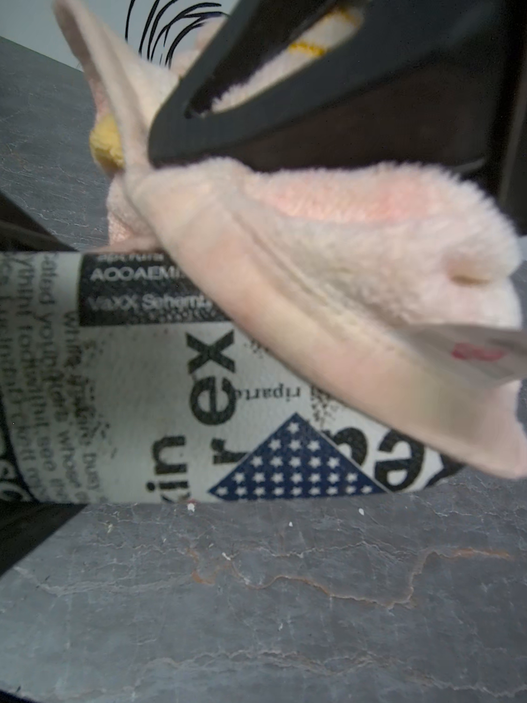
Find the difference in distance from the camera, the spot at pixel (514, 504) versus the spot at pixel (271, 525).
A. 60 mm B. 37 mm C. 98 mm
A.
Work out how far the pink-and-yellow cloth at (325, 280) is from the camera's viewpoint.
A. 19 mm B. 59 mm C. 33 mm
B.
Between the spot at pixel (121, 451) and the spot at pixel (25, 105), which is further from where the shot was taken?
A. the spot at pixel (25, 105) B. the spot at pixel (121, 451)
A.
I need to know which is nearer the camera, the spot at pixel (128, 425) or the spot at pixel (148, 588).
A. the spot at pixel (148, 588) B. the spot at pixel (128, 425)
B.
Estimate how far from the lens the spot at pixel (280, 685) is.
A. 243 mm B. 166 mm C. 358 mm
B.
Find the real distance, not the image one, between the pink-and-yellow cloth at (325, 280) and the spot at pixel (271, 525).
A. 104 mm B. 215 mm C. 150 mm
B.
